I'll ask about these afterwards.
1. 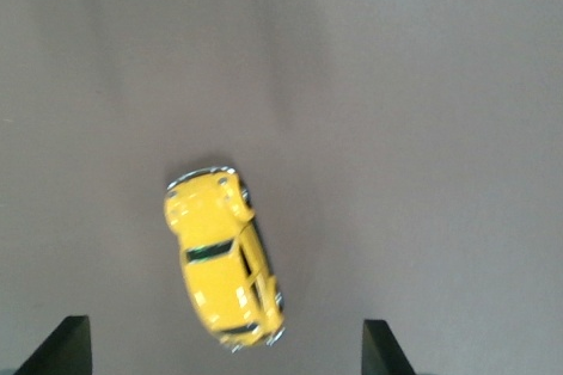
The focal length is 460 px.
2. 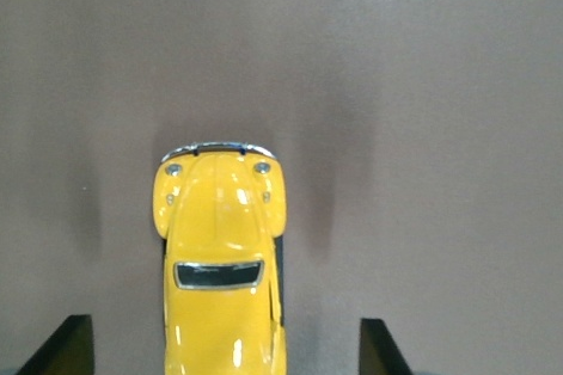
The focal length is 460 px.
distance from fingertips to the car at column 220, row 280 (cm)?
2.4 cm
